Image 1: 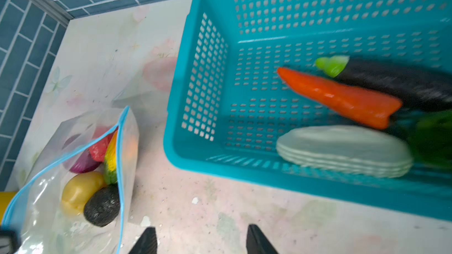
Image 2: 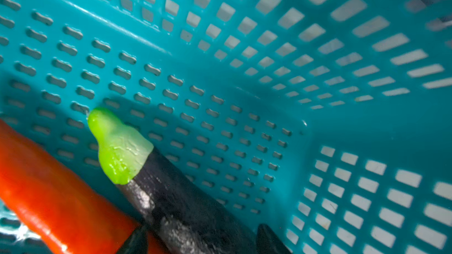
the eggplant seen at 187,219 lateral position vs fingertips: Left by 0.5 centimetres.
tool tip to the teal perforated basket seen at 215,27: 9.8 centimetres.
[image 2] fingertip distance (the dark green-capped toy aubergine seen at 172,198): 2.1 centimetres.
